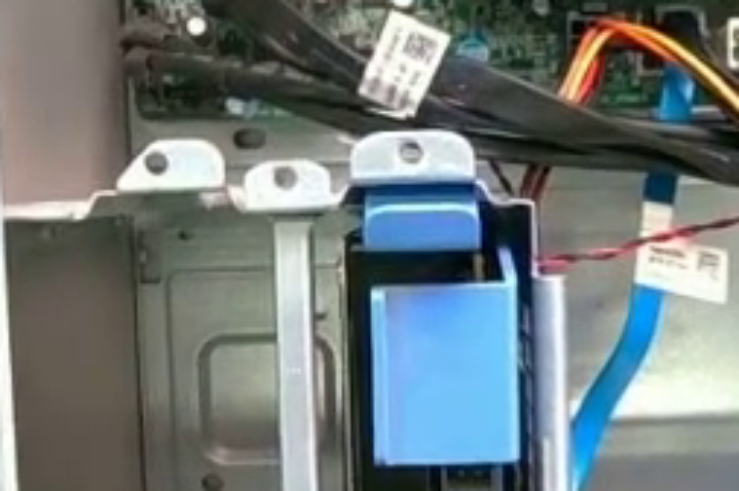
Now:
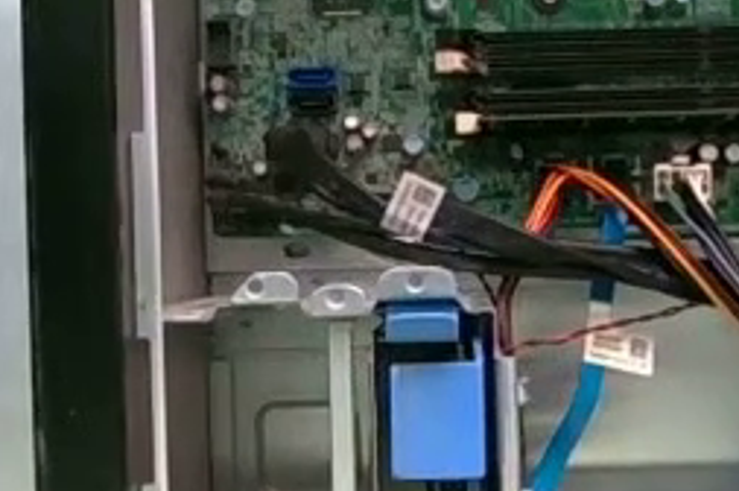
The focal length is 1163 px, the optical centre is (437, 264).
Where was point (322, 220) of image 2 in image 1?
[278, 88]
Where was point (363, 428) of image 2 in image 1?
[332, 369]
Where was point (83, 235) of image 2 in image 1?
out of view
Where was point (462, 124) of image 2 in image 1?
out of view
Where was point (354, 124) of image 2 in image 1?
out of view
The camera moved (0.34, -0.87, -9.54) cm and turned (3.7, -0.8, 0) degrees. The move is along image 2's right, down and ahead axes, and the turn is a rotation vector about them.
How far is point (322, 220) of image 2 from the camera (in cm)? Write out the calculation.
Match in image 1: (278, 88)
Lens distortion: small
Corrected for the turn = (278, 88) rotated by (-3.7, 0.8, 0) degrees = (296, 164)
Shift in y = 164 - 220 = -56 px
Pixels from centre = 164 - 264 = -100 px
Depth = (focal length * move down - pixels from centre * move ahead) / shift = (1163 * (-0.87) - (-100) * (-9.54)) / (-56) = (-1011.81 - 954) / (-56) = -1965.81 / (-56) = 35.1 cm
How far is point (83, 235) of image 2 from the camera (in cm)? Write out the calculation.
Match in image 1: out of view, so can't triangulate
Depth by eye ≈ 24.4 cm
